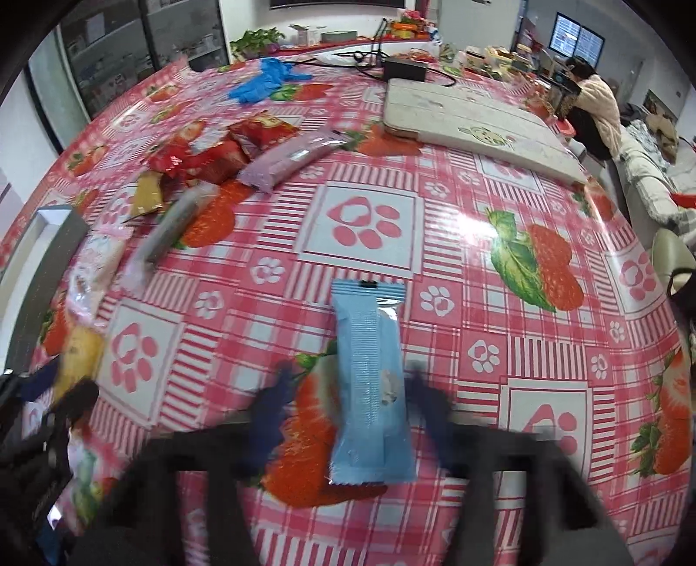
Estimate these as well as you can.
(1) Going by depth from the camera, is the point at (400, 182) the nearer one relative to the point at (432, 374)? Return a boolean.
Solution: false
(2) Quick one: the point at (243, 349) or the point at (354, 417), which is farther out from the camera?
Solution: point at (243, 349)
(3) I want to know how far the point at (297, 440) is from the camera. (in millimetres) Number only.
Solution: 110
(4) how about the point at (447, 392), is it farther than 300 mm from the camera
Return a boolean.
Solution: false
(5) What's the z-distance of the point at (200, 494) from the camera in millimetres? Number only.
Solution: 92
